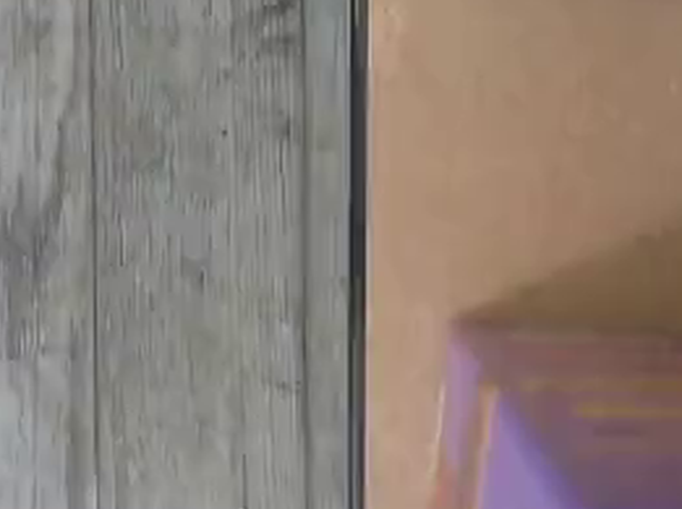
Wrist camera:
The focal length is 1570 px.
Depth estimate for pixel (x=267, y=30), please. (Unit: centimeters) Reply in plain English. The range from the camera to pixel (x=267, y=30) is 36 centimeters.
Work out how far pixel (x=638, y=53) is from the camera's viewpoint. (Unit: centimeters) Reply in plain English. The distance between the lens and pixel (x=638, y=53) is 28 centimeters.
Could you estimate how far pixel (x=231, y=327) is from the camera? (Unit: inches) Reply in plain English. Measured from the camera, pixel (x=231, y=327) is 14 inches away.
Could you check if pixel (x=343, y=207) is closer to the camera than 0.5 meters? yes
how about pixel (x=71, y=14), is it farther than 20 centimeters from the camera yes
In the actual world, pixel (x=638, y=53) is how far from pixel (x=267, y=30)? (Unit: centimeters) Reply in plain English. The real-world distance between pixel (x=638, y=53) and pixel (x=267, y=30) is approximately 10 centimeters.
